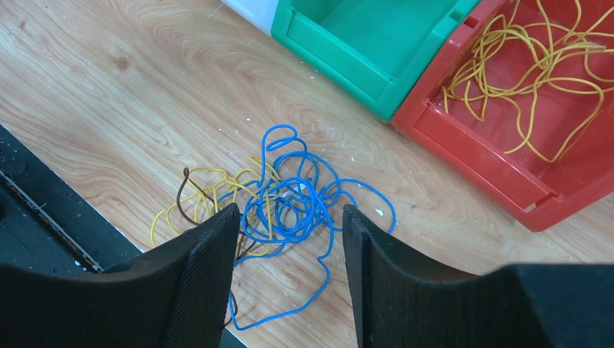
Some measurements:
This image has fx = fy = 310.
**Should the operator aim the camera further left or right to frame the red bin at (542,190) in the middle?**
right

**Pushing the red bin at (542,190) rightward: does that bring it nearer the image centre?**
no

